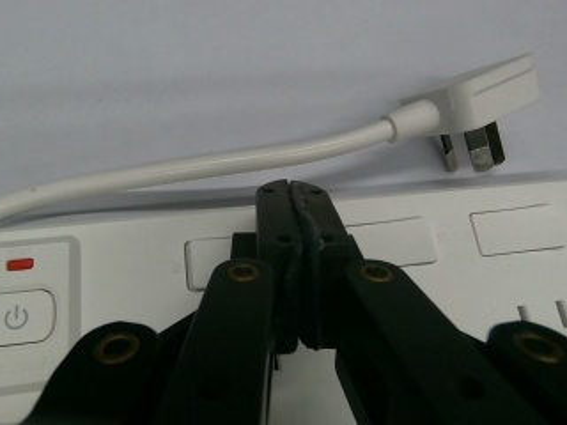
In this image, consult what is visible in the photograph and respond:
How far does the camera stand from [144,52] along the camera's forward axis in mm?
151

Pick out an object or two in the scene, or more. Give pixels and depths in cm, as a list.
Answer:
- power button (16, 317): 9.3 cm
- loose white plug (482, 96): 12.6 cm

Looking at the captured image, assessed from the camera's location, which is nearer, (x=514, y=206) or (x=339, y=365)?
(x=339, y=365)

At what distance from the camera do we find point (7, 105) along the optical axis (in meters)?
0.14

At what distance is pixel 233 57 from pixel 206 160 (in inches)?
2.31

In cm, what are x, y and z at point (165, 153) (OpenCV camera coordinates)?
(-4.4, -2.2, 14.1)

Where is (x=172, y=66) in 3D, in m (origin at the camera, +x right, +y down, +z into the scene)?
(-0.045, -0.059, 0.152)

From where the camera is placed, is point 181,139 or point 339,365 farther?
point 181,139

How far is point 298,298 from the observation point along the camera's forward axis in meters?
0.08

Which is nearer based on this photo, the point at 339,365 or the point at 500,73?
the point at 339,365

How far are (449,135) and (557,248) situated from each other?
0.05 metres

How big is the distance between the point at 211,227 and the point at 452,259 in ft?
0.24

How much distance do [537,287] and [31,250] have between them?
14.6 centimetres

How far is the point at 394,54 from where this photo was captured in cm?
16.9

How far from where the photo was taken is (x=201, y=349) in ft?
0.18

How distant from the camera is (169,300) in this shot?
10.2 cm

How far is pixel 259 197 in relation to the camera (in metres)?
0.10

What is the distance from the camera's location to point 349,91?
16.0 centimetres
